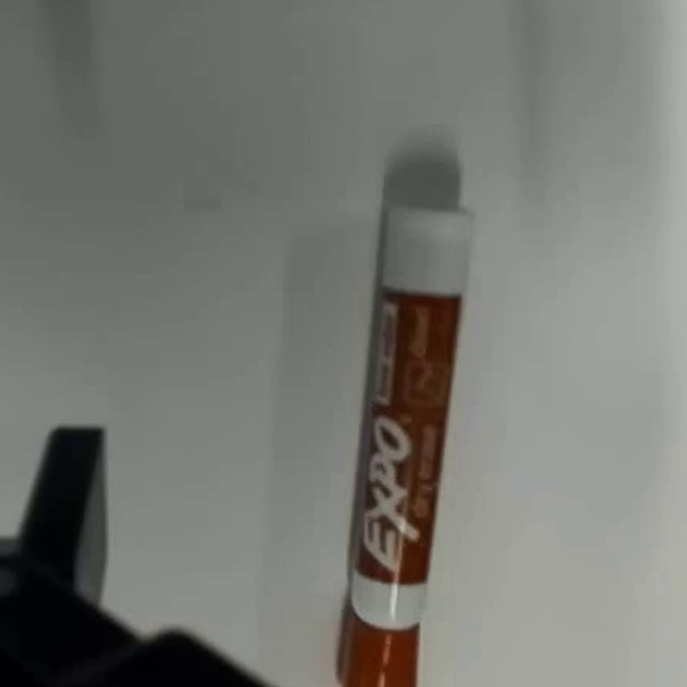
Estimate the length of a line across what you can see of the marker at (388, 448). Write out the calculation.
Actual size ≈ 1.8 cm
Endpoints: (359, 445), (443, 454)
Size in pixels = √((443 − 359)² + (454 − 445)²) = 84 px
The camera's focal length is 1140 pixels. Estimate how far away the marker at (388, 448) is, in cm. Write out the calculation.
Depth = focal length × actual size ÷ size in pixels = 1140 × 1.8 ÷ 84 = 24.4 cm
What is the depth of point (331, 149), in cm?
23.6
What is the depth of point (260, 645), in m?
0.258
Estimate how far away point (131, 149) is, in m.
0.223
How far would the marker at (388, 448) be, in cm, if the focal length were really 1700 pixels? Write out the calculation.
Depth = focal length × actual size ÷ size in pixels = 1700 × 1.8 ÷ 84 = 36.4 cm
